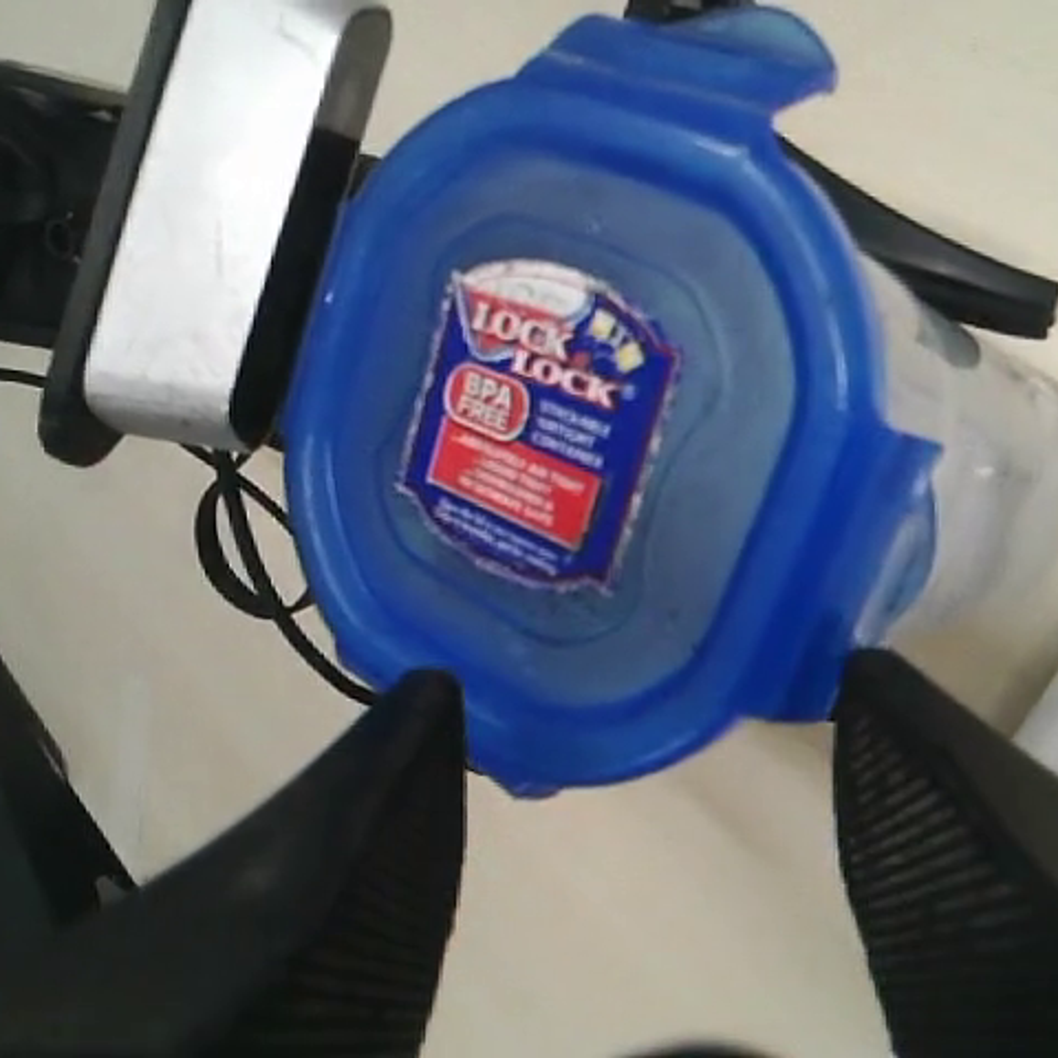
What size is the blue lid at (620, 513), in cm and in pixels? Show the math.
Real span ~ 9.2 cm
Edges: (507, 80), (683, 754)
Apparent span = sqrt((683 - 507)**2 + (754 - 80)**2) = 697 px
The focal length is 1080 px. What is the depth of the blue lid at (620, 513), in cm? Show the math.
Distance from the camera = focal length * real span / apparent span = 1080 * 9.2 / 697 = 14.3 cm
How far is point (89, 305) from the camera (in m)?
0.170
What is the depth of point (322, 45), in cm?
17.0
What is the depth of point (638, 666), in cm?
13.3
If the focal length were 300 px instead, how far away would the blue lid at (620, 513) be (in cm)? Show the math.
Distance from the camera = focal length * real span / apparent span = 300 * 9.2 / 697 = 4.0 cm
